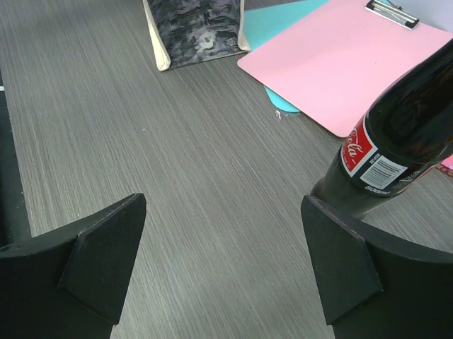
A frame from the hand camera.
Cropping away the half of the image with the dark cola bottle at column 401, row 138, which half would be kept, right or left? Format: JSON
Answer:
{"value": "left"}
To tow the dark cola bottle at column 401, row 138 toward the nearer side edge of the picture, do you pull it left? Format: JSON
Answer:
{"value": "no"}
